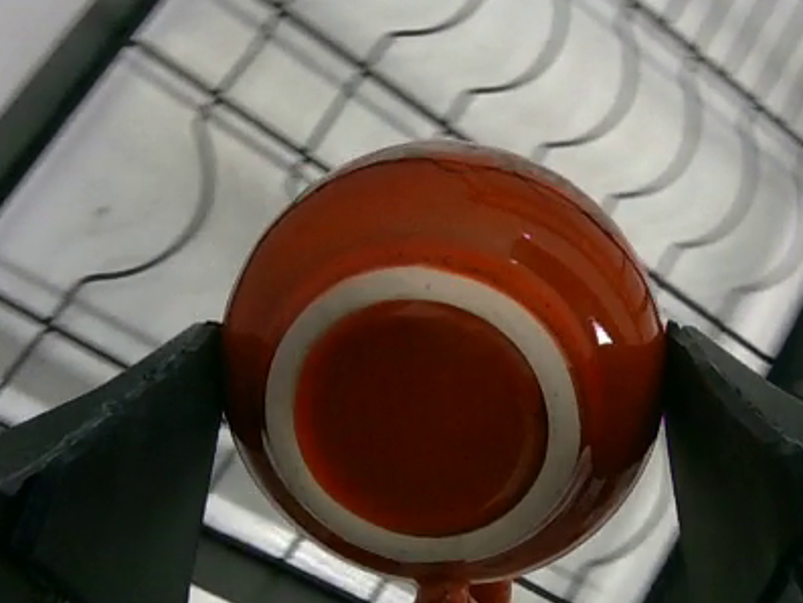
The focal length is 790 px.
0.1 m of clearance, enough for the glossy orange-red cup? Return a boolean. true
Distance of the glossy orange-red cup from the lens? 0.124 m
